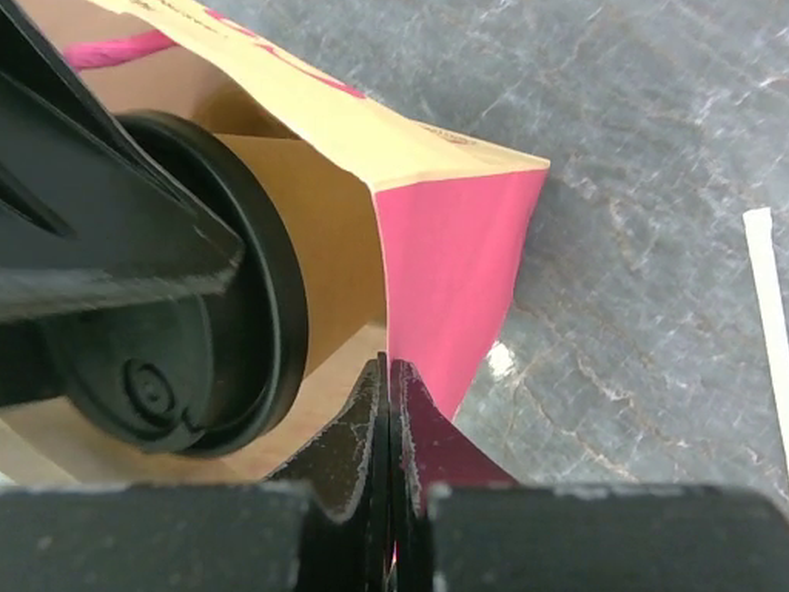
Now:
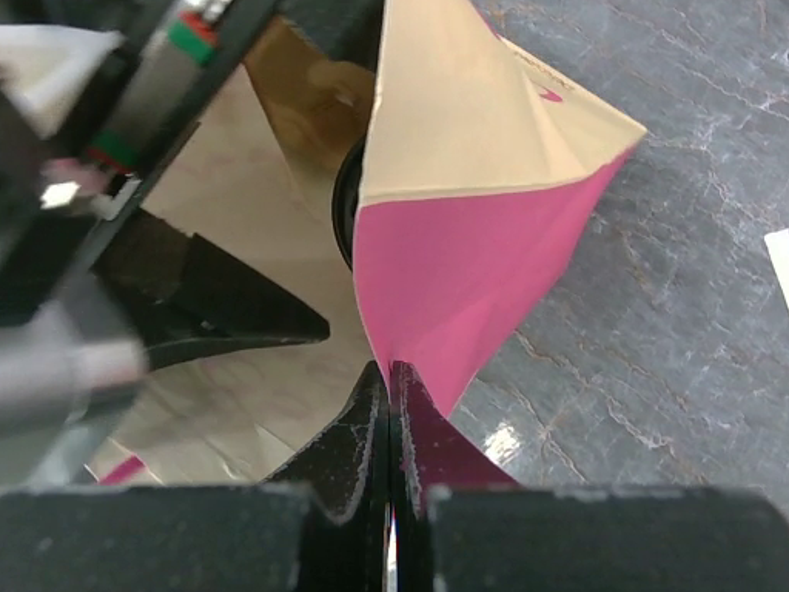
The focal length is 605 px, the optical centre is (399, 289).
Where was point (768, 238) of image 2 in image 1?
[747, 215]
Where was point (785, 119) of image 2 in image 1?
[782, 98]
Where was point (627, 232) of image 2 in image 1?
[615, 199]
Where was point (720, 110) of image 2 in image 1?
[721, 84]
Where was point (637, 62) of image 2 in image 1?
[645, 29]
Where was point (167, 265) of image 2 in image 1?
moved
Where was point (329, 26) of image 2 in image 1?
moved
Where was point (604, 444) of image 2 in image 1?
[571, 393]
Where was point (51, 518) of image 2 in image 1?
on the gripper
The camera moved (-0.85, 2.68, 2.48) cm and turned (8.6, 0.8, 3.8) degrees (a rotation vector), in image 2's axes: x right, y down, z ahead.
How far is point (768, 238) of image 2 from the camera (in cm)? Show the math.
Same point in image 1: (747, 215)
Lens distortion: small
With the camera's turn undone = (747, 215) rotated by (-8.6, -0.8, -3.8) degrees = (730, 284)
Parallax in y = 284 - 238 = 46 px
Pixels from centre = 284 - 289 = -5 px
Depth = (focal length * move down - pixels from centre * move ahead) / parallax = (605 * 2.68 - (-5) * 2.48) / 46 = (1621.4 - (-12.4)) / 46 = 1633.8 / 46 = 35.5 cm
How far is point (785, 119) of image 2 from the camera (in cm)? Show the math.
Same point in image 1: (782, 98)
Lens distortion: small
With the camera's turn undone = (782, 98) rotated by (-8.6, -0.8, -3.8) degrees = (746, 172)
Parallax in y = 172 - 119 = 53 px
Pixels from centre = 172 - 289 = -117 px
Depth = (focal length * move down - pixels from centre * move ahead) / parallax = (605 * 2.68 - (-117) * 2.48) / 53 = (1621.4 - (-290.16)) / 53 = 1911.56 / 53 = 36.1 cm
